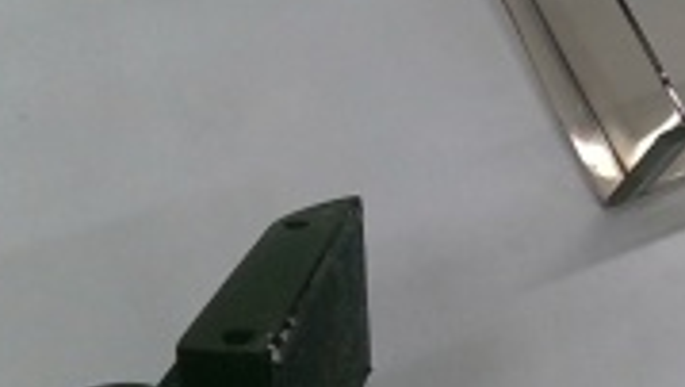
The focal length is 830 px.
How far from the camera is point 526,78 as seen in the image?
16.0cm

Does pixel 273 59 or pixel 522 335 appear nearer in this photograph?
pixel 522 335

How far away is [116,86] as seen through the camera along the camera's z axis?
16.0cm

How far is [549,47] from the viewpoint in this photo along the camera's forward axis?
16.1cm

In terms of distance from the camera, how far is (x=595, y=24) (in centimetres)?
16.2

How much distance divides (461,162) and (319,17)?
0.131ft

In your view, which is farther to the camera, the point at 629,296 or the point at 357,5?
the point at 357,5

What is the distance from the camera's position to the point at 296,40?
164mm

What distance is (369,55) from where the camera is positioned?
162 millimetres

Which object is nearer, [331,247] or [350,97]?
[331,247]

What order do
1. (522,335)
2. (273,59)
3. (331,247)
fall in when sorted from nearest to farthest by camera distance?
(331,247) → (522,335) → (273,59)

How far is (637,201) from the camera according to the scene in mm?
149

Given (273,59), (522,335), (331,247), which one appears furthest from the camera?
(273,59)

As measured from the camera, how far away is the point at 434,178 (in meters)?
0.152

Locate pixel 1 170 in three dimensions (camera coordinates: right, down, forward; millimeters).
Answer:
(-56, -3, 154)

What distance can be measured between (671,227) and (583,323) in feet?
0.086

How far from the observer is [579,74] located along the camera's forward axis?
0.158m

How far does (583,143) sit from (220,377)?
0.331 feet

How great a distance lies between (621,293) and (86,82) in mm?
102

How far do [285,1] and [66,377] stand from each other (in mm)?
78

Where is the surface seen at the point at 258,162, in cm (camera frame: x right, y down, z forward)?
(-1.4, -0.5, 15.3)

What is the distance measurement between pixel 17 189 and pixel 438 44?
78 mm

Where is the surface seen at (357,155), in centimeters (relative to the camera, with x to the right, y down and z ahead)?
(0.3, -0.7, 15.4)
